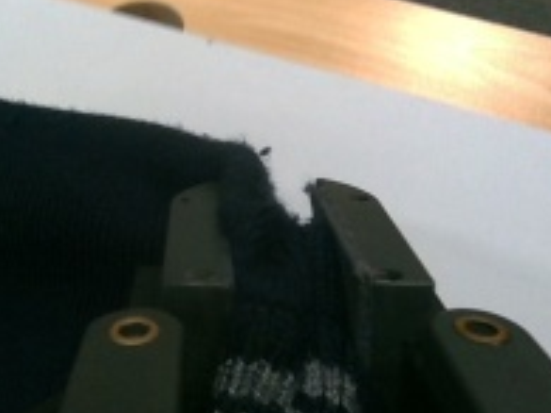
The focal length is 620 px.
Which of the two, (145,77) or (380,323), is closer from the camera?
(380,323)

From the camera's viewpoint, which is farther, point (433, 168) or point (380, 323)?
point (433, 168)

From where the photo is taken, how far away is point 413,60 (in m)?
0.353

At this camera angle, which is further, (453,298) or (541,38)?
(541,38)

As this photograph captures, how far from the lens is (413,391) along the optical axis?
0.079 metres

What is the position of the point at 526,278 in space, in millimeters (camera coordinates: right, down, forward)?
(98, 28, 252)

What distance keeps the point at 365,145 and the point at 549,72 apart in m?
0.139

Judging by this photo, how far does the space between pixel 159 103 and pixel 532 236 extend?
17.5 cm

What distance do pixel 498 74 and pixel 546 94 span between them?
0.027 meters

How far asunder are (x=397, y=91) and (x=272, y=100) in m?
0.061

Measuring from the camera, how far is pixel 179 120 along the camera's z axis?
287mm

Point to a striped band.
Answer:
(281,403)

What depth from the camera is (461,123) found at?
298mm

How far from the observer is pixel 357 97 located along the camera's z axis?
30.2 cm

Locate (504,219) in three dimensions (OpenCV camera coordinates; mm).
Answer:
(95, 5, 268)

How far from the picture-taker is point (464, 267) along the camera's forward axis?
253 mm

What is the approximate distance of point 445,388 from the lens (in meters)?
0.071

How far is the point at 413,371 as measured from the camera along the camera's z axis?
0.079m
